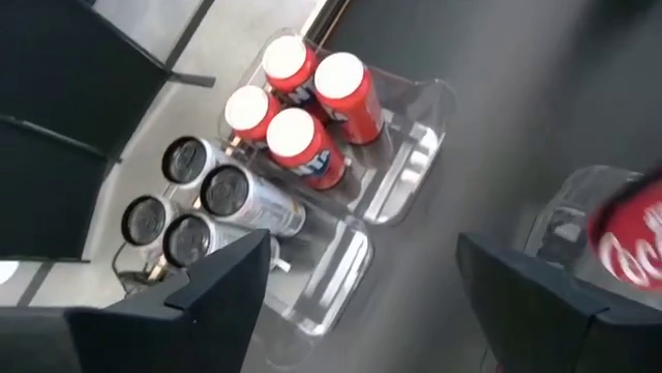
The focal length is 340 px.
Question: A point one quarter of the way from the red soda can at pixel (251,105) toward the red Coca-Cola can at pixel (626,238) lies on which side of the red soda can at pixel (251,105), left or right?
Answer: right

Question: In the camera image, which one lacks the other on its right side: the red soda can at pixel (251,105) or the red Coca-Cola can at pixel (626,238)?
Answer: the red Coca-Cola can

Question: Is `depth(the red soda can at pixel (251,105)) - depth(the red Coca-Cola can at pixel (626,238))` negative or positive?
Answer: positive

